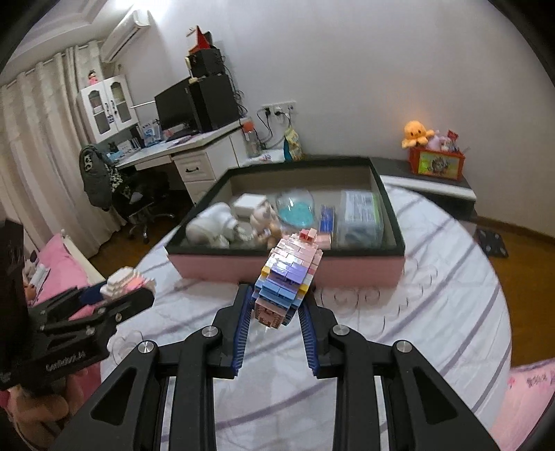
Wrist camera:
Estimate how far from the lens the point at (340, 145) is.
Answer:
Roughly 1.281 meters.
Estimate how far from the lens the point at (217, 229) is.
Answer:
Roughly 0.261 meters.
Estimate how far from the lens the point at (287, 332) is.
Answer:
Roughly 0.198 meters.
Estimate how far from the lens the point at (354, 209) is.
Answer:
Roughly 0.268 meters.
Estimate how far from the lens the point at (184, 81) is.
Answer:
Roughly 1.185 meters.
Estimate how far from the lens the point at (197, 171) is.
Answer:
Roughly 1.220 meters.
